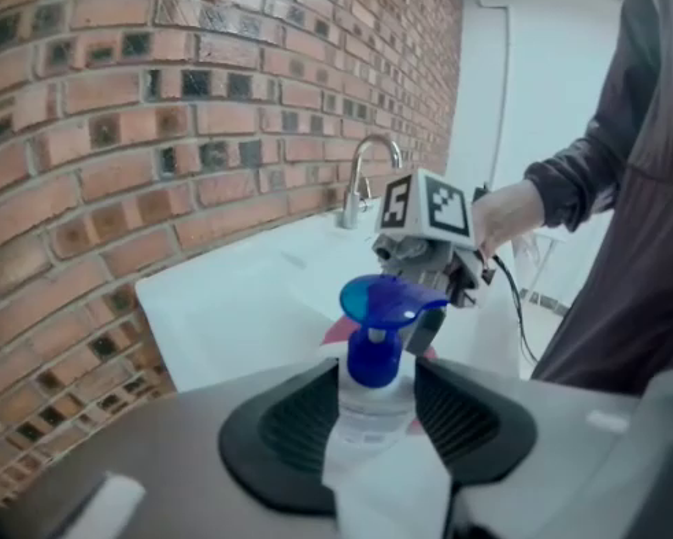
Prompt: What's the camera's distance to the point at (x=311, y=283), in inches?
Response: roughly 15.1 inches

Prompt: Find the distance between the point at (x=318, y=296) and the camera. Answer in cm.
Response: roughly 35.5 centimeters

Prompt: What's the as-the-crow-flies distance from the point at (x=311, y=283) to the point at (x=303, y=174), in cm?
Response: roughly 27.4 centimeters

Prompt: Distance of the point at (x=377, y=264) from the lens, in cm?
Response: roughly 46.2 centimeters

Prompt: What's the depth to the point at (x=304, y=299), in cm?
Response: roughly 34.8 centimeters

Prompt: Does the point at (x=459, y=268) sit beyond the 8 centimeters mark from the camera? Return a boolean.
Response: true

